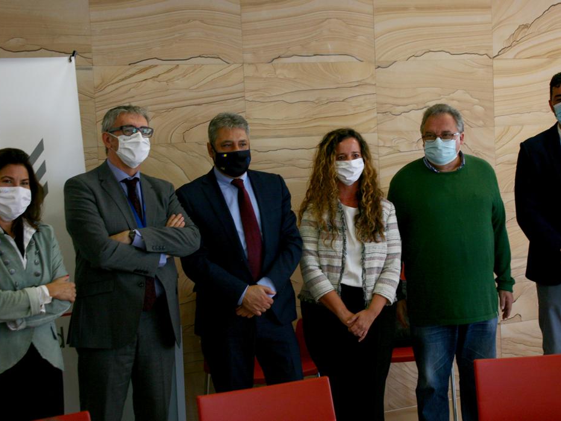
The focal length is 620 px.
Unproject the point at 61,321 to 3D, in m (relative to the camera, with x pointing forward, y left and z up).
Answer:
(3.35, 1.18, -0.60)

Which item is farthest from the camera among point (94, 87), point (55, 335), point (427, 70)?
point (427, 70)

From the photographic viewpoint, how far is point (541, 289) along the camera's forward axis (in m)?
3.21

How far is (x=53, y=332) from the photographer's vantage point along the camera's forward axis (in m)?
2.73

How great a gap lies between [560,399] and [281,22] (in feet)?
9.03

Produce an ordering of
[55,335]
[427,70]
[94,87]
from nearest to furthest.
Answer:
[55,335], [94,87], [427,70]

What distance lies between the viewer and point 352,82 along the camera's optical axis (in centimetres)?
405

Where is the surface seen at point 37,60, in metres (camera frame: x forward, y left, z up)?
(3.35, 1.31, 0.81)

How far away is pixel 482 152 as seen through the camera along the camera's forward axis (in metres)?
4.36

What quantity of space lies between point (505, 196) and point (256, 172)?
2.23 meters

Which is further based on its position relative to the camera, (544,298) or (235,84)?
(235,84)

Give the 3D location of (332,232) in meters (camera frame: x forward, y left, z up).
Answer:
(2.90, -0.24, -0.10)

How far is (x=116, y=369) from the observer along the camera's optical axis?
2.74 metres

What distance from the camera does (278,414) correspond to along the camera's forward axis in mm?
1885

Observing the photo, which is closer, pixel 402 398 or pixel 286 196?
pixel 286 196

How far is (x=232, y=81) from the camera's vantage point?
380 cm

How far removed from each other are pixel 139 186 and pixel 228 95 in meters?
1.11

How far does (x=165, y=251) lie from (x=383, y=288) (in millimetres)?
1006

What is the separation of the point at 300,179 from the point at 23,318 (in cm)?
194

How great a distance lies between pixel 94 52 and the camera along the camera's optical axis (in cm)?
355

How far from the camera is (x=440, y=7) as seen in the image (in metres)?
4.23

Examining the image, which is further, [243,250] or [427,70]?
[427,70]

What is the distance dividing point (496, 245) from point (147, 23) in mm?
2323
